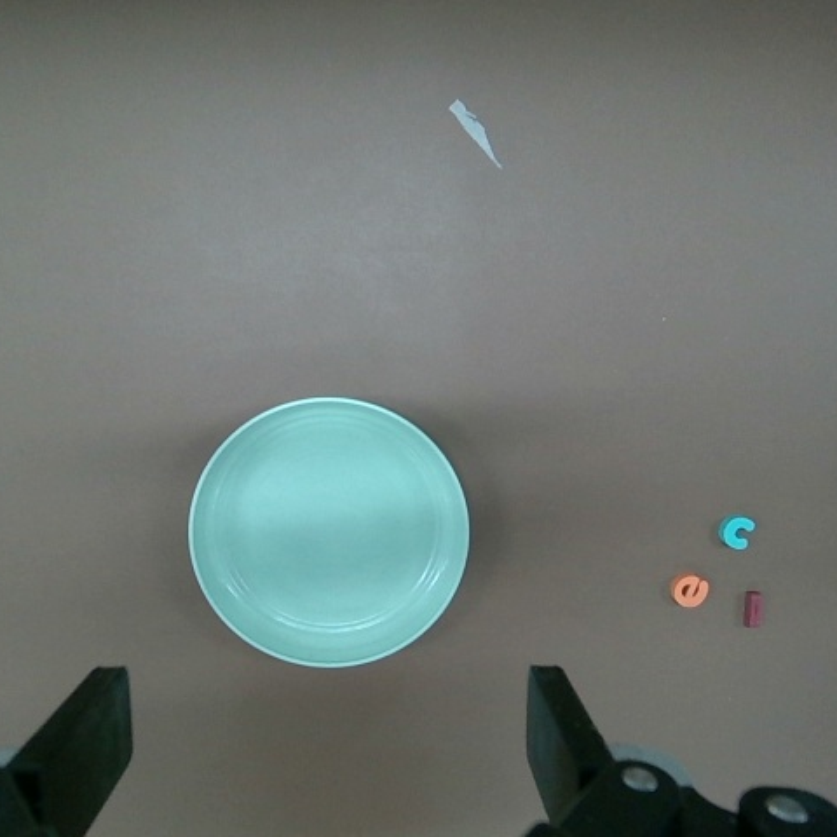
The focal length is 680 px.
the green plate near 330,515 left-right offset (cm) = left by 2.2
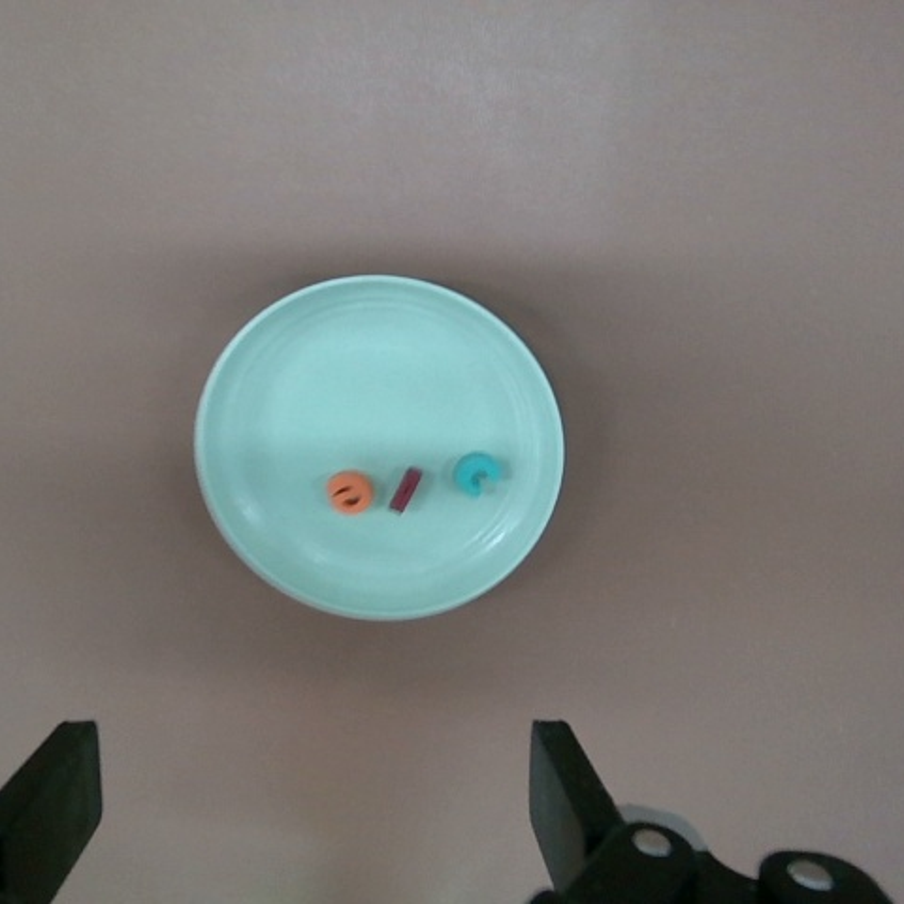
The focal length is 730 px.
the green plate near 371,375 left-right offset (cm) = right by 1.4
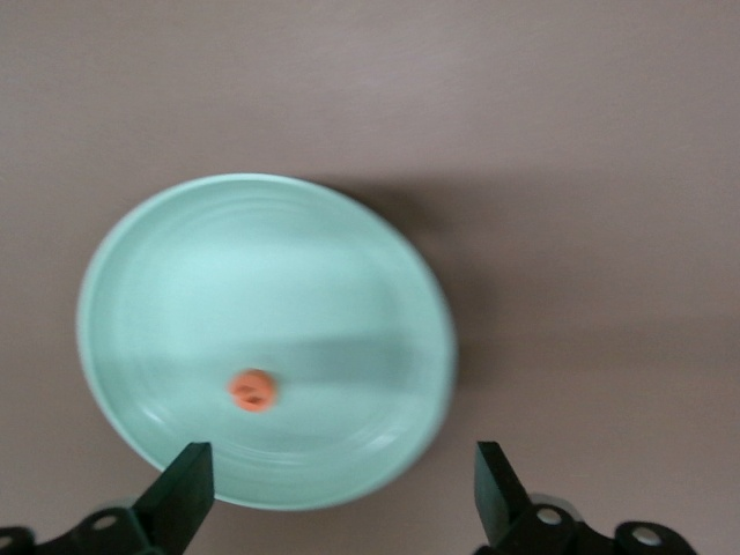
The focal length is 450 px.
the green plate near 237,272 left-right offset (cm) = left by 6.6
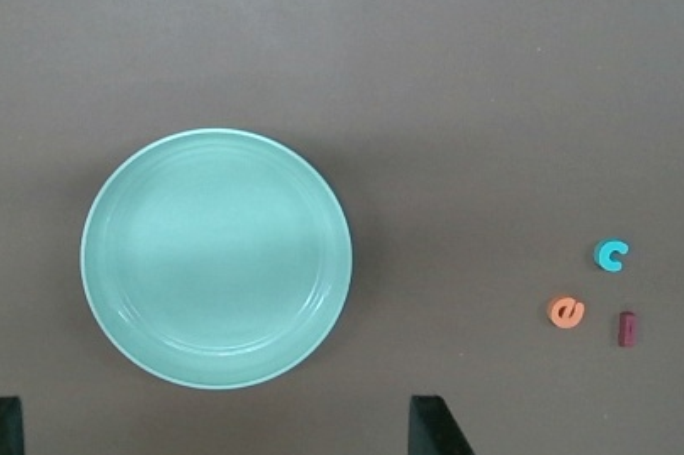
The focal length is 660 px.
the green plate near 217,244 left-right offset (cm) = left by 2.2
